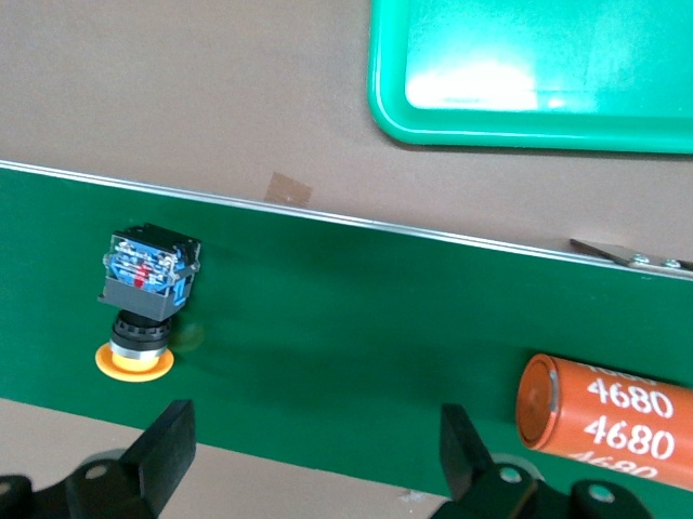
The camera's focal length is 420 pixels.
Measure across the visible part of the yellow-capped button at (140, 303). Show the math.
True span: about 8.6 cm
Opposite edges: (119, 380), (161, 228)
Apparent span = sqrt((161 - 119)^2 + (380 - 228)^2) = 158 px
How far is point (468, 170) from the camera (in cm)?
26.7
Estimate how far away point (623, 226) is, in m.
0.26
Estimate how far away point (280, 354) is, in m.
0.23
